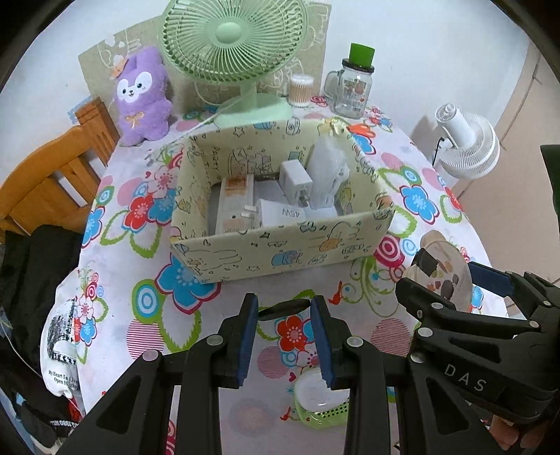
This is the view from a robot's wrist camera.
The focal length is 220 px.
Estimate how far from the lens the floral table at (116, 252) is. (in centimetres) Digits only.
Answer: 24.9
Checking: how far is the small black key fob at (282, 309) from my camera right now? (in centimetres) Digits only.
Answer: 12.2
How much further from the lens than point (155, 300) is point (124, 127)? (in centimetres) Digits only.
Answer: 10.0
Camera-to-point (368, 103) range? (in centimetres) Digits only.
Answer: 48.6
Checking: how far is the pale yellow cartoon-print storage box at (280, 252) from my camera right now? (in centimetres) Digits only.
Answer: 18.9
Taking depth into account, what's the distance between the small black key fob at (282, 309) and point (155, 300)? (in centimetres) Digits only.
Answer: 18.8
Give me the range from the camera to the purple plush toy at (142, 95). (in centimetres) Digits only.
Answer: 28.4
